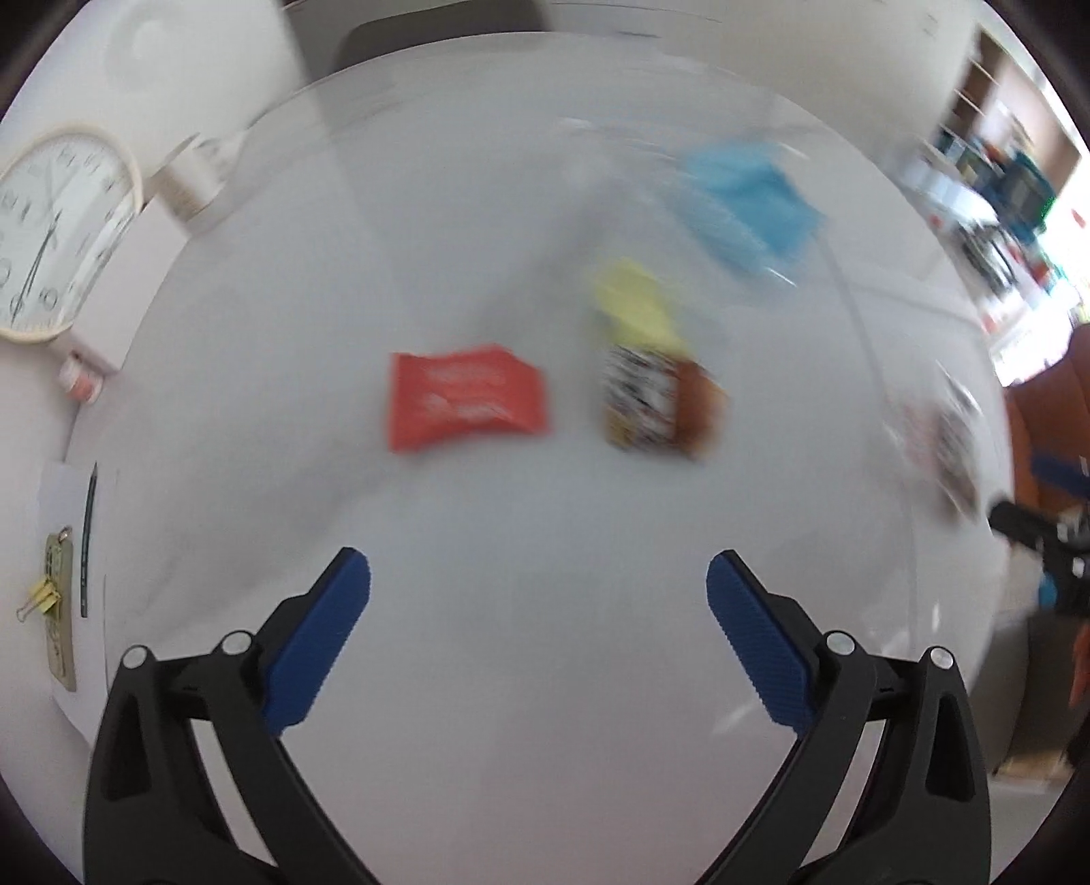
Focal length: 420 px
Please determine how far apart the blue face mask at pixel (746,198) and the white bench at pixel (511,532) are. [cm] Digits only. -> 26.6
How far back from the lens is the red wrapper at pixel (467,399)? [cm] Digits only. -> 20.4
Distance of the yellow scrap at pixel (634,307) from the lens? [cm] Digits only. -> 21.2
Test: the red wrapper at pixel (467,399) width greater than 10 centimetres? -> no
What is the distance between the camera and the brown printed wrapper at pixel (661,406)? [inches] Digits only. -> 7.7
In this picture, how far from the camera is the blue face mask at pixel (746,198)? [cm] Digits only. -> 22.6
